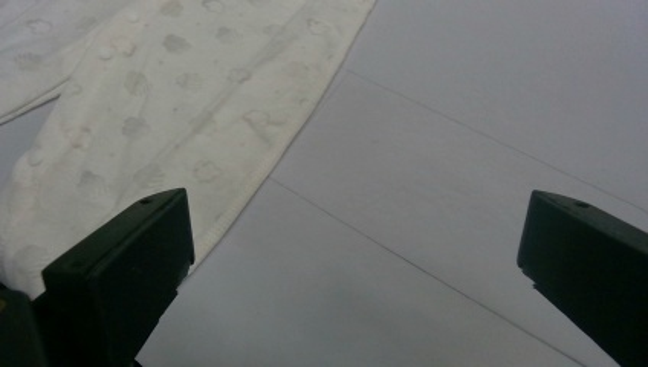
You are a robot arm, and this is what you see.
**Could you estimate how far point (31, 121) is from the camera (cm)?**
20.7 cm, roughly.

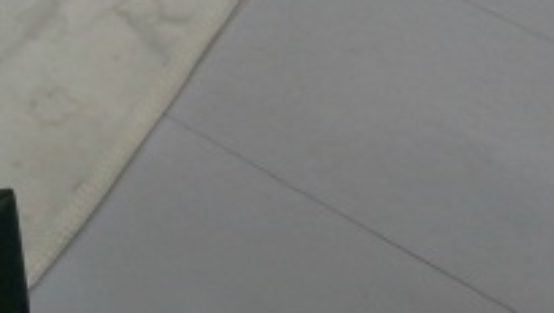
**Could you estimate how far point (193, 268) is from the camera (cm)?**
16.7 cm, roughly.

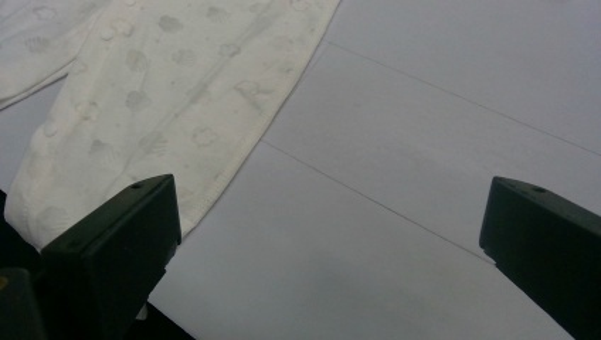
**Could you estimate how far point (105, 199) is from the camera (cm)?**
17.7 cm, roughly.

